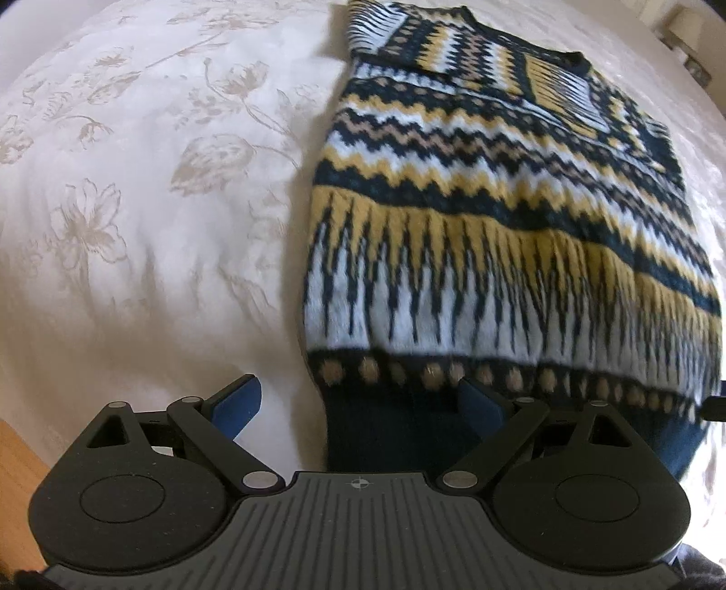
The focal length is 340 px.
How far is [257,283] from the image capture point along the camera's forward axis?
0.16m

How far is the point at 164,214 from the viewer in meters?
0.17

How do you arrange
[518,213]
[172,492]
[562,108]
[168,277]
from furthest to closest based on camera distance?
[562,108]
[518,213]
[168,277]
[172,492]

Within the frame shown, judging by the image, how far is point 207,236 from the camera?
0.17 meters

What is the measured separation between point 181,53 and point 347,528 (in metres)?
0.38

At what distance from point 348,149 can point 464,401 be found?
0.16 metres

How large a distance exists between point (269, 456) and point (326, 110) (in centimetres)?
22.6

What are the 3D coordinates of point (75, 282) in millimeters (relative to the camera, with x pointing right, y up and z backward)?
(-166, 18, -145)

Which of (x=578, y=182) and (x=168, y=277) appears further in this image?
(x=578, y=182)

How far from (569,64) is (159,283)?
19.45 inches

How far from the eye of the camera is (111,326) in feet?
0.48

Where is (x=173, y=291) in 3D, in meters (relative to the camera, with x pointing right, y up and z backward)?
(-0.095, 0.011, -0.154)

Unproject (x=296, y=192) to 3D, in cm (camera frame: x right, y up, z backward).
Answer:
(-3.6, 6.9, -18.3)

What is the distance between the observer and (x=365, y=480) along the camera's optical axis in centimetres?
6.3

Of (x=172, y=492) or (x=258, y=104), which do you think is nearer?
(x=172, y=492)

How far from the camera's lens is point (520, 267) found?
0.18 meters

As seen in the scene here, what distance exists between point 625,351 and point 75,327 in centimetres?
32.9

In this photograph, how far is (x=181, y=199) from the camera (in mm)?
172

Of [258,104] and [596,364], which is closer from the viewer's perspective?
[596,364]

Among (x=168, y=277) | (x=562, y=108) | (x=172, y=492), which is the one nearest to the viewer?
(x=172, y=492)

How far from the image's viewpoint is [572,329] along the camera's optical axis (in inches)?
6.64

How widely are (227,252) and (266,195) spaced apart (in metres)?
0.04

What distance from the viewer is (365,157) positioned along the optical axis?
19.4 cm
